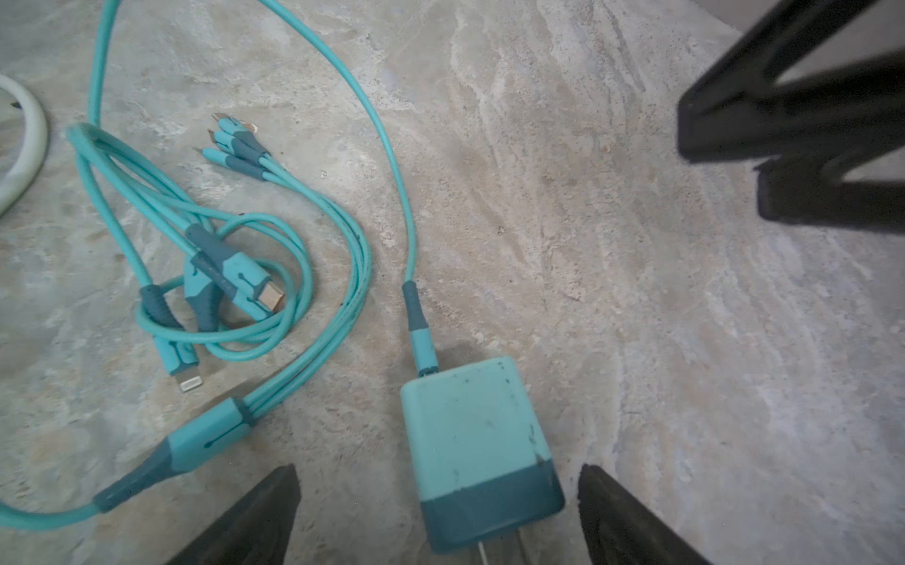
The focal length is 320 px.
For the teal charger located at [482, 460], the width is 4 cm.
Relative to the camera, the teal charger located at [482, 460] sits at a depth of 9 cm.
